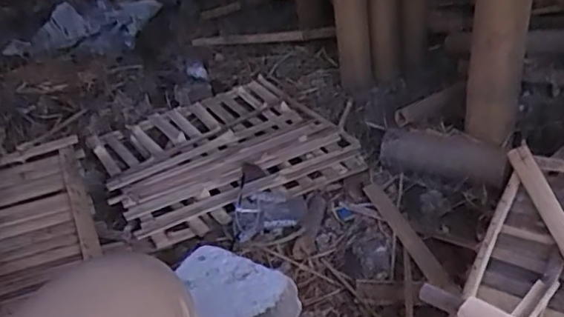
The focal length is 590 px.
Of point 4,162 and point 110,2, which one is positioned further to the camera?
point 110,2

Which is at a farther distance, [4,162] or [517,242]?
[4,162]

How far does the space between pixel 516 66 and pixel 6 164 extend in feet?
3.40

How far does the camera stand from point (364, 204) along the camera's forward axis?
46.87 inches

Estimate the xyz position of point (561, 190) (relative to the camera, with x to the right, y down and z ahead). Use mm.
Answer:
(397, 46, 841)

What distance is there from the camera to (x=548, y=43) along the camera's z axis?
1369 mm

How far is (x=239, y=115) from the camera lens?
1454 millimetres

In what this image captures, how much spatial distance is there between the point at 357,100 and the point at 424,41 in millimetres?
316

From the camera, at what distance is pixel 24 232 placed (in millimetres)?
1069

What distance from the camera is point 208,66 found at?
178.0 centimetres

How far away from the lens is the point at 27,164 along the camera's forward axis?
1.19 metres

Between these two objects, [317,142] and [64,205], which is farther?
[317,142]

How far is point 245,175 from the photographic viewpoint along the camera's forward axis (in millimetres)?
1227

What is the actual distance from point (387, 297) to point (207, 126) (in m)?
0.62

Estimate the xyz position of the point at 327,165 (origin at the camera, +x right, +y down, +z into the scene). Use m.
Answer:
(0.099, 0.015, 1.278)

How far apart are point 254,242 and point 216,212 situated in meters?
0.10

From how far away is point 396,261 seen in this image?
3.448 ft

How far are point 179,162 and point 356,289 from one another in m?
0.49

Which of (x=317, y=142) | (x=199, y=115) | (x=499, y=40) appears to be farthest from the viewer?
(x=199, y=115)

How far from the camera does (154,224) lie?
1142mm

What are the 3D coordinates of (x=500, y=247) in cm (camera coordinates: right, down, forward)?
(32.1, 13.1, 86.8)

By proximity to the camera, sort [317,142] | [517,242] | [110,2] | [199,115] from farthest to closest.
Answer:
[110,2]
[199,115]
[317,142]
[517,242]

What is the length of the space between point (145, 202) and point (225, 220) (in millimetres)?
170
